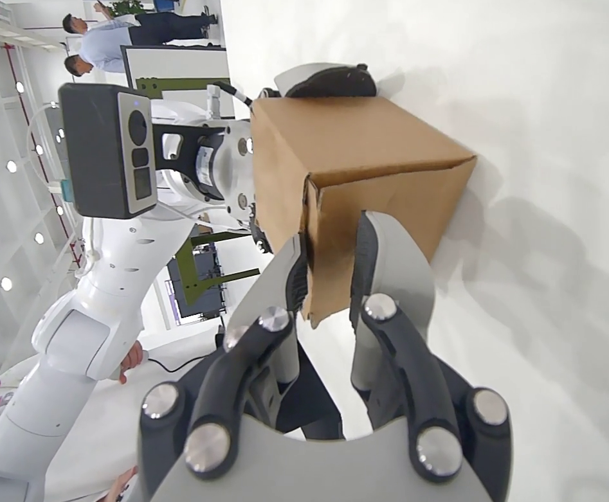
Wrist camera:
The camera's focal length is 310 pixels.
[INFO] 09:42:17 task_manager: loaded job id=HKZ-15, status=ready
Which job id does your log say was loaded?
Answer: HKZ-15
depth of the surface at (x=20, y=310)
I need it in cm. A rough figure will do. Leave out the unit.
Answer: 522
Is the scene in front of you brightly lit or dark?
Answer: It is brightly lit.
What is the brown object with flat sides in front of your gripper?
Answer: It is a cardboard box.
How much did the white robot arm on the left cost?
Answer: I can't tell from the photo.
